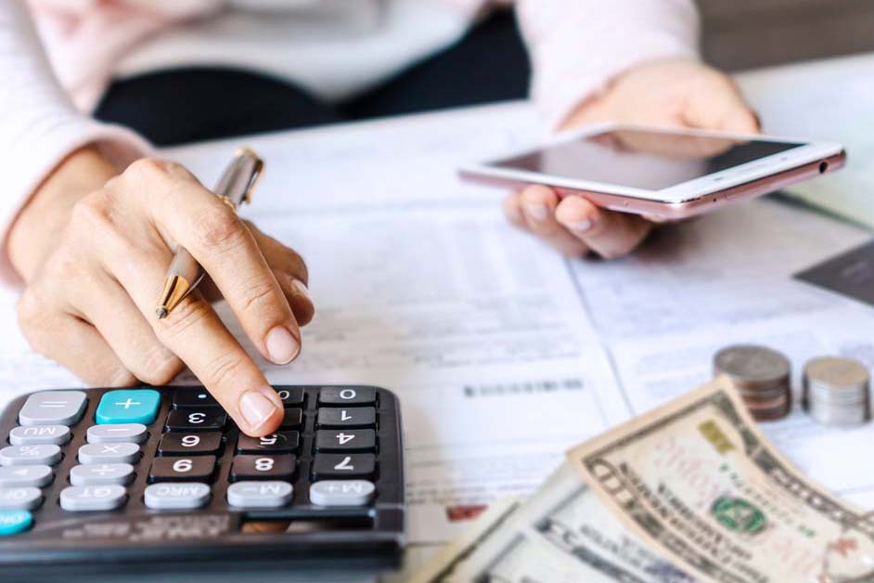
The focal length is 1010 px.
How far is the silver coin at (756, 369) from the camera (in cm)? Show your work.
Edges: (712, 369), (791, 363)
Physical span parallel to the image plane ~ 3.5 cm
Span in the image = sqrt((791 - 712)**2 + (369 - 363)**2) = 79 px
Depth = focal length * physical span / span in the image = 1010 * 3.5 / 79 = 44.7 cm
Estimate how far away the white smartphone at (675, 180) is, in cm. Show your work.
Edges: (458, 173), (846, 154)
Physical span parallel to the image plane ~ 19.7 cm
Span in the image = sqrt((846 - 458)**2 + (173 - 154)**2) = 388 px
Depth = focal length * physical span / span in the image = 1010 * 19.7 / 388 = 51.3 cm
